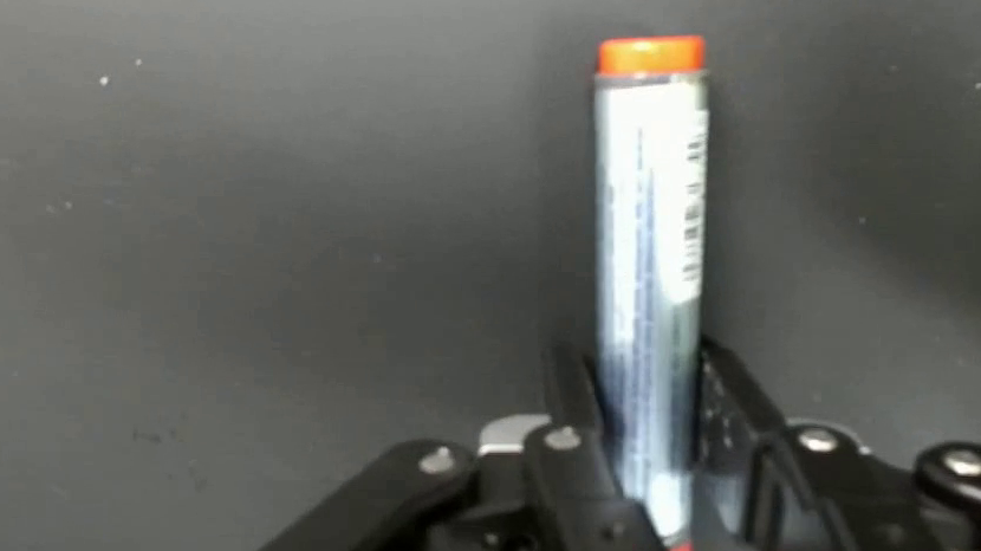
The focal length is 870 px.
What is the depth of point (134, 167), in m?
0.167
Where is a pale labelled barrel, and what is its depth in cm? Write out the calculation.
Position in the image: (651, 218)
Edge pixels: (597, 310), (700, 310)
Size in the image = 700 − 597 = 103 px
Actual size ≈ 1.8 cm
Distance from the camera = focal length × actual size / size in the image = 870 × 1.8 / 103 = 15.2 cm
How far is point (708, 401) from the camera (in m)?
0.155
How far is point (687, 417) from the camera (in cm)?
15.9
